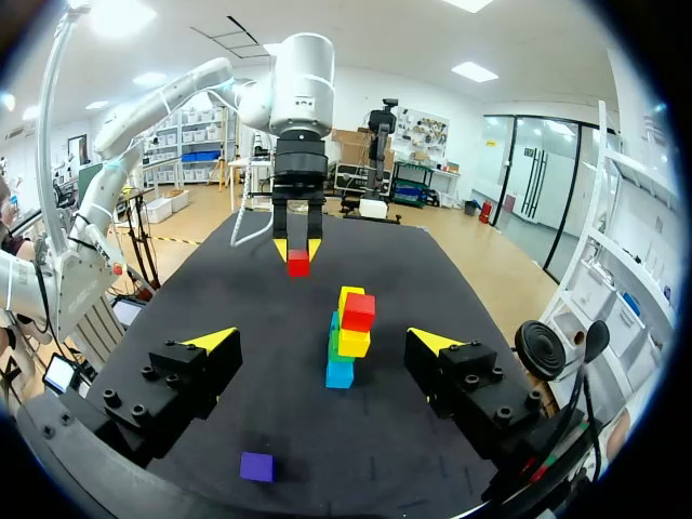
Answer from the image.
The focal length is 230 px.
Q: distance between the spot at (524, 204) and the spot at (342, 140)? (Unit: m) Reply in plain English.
The segment joining the spot at (524, 204) and the spot at (342, 140) has a length of 3.559 metres.
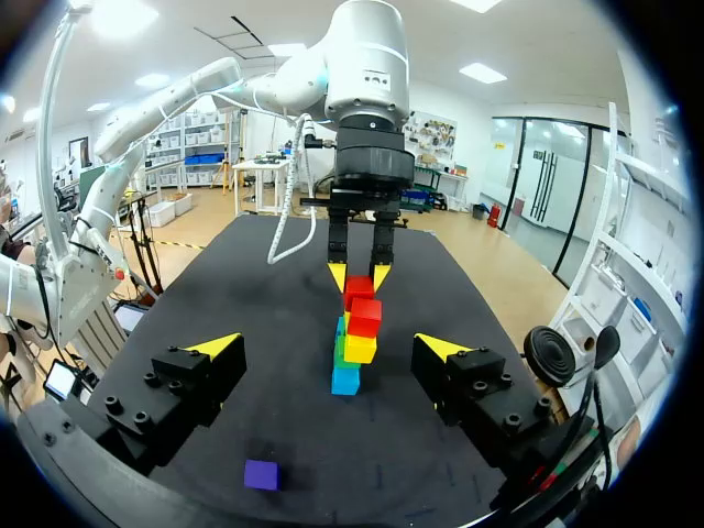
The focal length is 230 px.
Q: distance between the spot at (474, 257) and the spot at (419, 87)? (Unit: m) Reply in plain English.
The segment joining the spot at (474, 257) and the spot at (419, 87) has a length of 3.382 metres.
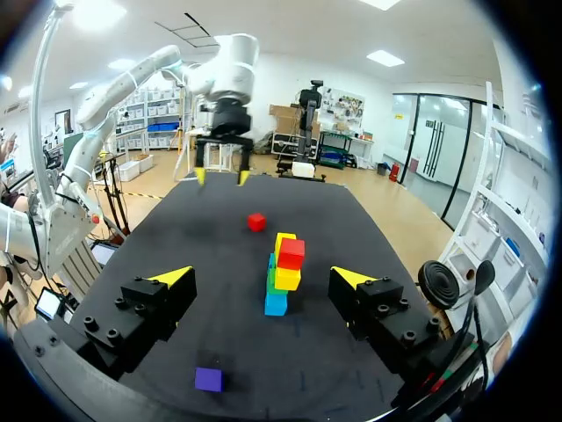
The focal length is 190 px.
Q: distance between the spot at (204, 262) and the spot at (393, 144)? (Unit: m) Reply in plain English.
The segment joining the spot at (204, 262) and the spot at (393, 144) has a length of 5.133 metres.
